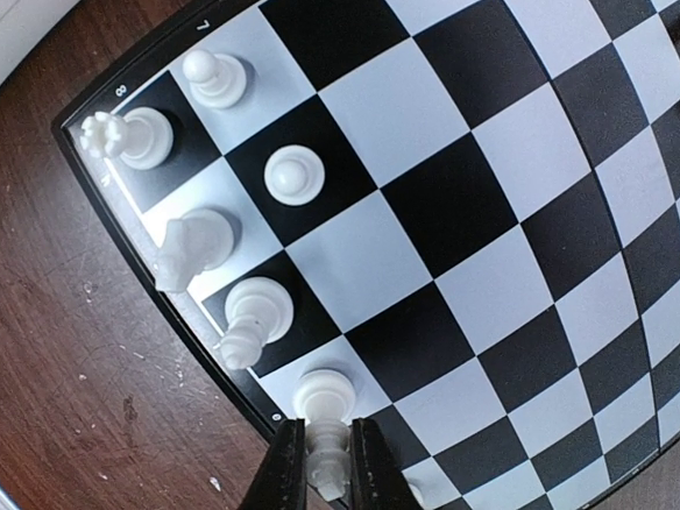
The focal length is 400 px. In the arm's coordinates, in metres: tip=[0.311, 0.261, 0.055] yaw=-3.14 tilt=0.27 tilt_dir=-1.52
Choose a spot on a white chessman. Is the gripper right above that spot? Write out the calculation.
White chessman: at (324, 399)
Going straight down, the gripper lands at: (327, 439)
Gap right in the picture ≈ -0.001 m
Gap up in the picture ≈ 0.004 m
Picture right, in the arm's axes = (cos(yaw), sin(yaw)) = (cos(-3.14), sin(-3.14)) = (-1.000, -0.002)
Picture up, in the arm's axes = (-sin(yaw), cos(yaw)) = (0.002, -1.000)
Move = gap right · picture right + gap up · picture up = -0.001 · (-1.000, -0.002) + 0.004 · (0.002, -1.000) = (0.001, -0.004) m
Goal = tip + move = (0.311, 0.261) + (0.001, -0.004) = (0.312, 0.257) m
Length of the move = √(0.001² + (-0.004)²) = 0.004 m
Lined up (within 0.02 m)? 0.004 < 0.02, so yes
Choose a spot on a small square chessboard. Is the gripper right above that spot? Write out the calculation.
Small square chessboard: at (454, 184)
Going straight down, the gripper lands at: (327, 439)
Gap right in the picture ≈ 0.037 m
Gap up in the picture ≈ 0.064 m
Picture right, in the arm's axes = (cos(yaw), sin(yaw)) = (cos(-3.14), sin(-3.14)) = (-1.000, -0.002)
Picture up, in the arm's axes = (-sin(yaw), cos(yaw)) = (0.002, -1.000)
Move = gap right · picture right + gap up · picture up = 0.037 · (-1.000, -0.002) + 0.064 · (0.002, -1.000) = (-0.037, -0.064) m
Goal = tip + move = (0.311, 0.261) + (-0.037, -0.064) = (0.274, 0.197) m
Length of the move = √((-0.037)² + (-0.064)²) = 0.074 m
Lined up (within 0.02 m)? 0.074 ≥ 0.02, so no
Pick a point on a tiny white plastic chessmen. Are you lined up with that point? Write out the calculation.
Tiny white plastic chessmen: at (295, 172)
Going straight down, the gripper lands at: (327, 439)
Gap right in the picture ≈ -0.007 m
Gap up in the picture ≈ 0.067 m
Picture right, in the arm's axes = (cos(yaw), sin(yaw)) = (cos(-3.14), sin(-3.14)) = (-1.000, -0.002)
Picture up, in the arm's axes = (-sin(yaw), cos(yaw)) = (0.002, -1.000)
Move = gap right · picture right + gap up · picture up = -0.007 · (-1.000, -0.002) + 0.067 · (0.002, -1.000) = (0.007, -0.067) m
Goal = tip + move = (0.311, 0.261) + (0.007, -0.067) = (0.318, 0.194) m
Length of the move = √(0.007² + (-0.067)²) = 0.067 m
Lined up (within 0.02 m)? 0.067 ≥ 0.02, so no
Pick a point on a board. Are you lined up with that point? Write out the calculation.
Board: at (489, 184)
Going straight down, the gripper lands at: (327, 439)
Gap right in the picture ≈ 0.048 m
Gap up in the picture ≈ 0.064 m
Picture right, in the arm's axes = (cos(yaw), sin(yaw)) = (cos(-3.14), sin(-3.14)) = (-1.000, -0.002)
Picture up, in the arm's axes = (-sin(yaw), cos(yaw)) = (0.002, -1.000)
Move = gap right · picture right + gap up · picture up = 0.048 · (-1.000, -0.002) + 0.064 · (0.002, -1.000) = (-0.048, -0.064) m
Goal = tip + move = (0.311, 0.261) + (-0.048, -0.064) = (0.263, 0.197) m
Length of the move = √((-0.048)² + (-0.064)²) = 0.080 m
Lined up (within 0.02 m)? 0.080 ≥ 0.02, so no
